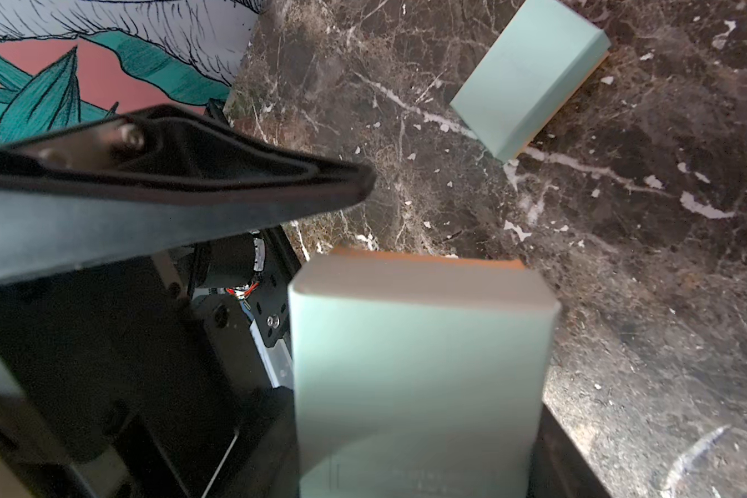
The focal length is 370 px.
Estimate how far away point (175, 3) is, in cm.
52.6
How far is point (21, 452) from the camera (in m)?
0.09
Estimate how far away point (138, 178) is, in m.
0.08
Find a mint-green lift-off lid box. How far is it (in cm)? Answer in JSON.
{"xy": [549, 49], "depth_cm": 20.6}
